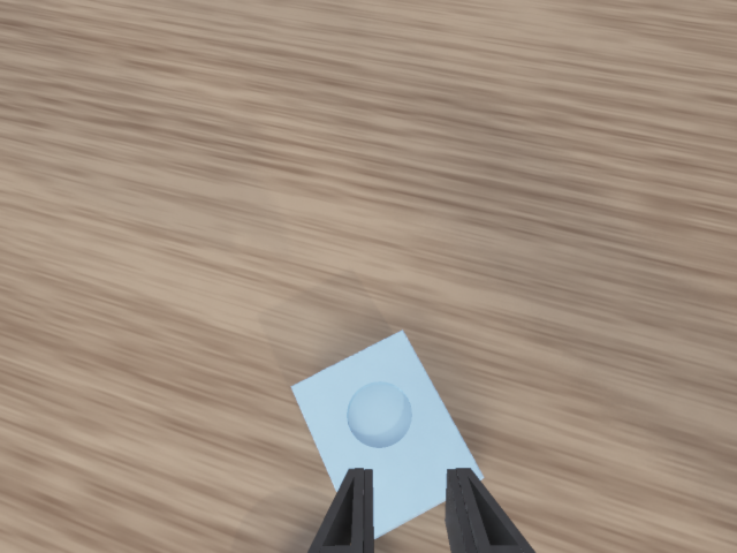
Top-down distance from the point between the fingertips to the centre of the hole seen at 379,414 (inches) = 1.3
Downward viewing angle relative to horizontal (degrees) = 66
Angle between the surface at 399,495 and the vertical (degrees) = 90
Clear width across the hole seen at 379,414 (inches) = 1.0
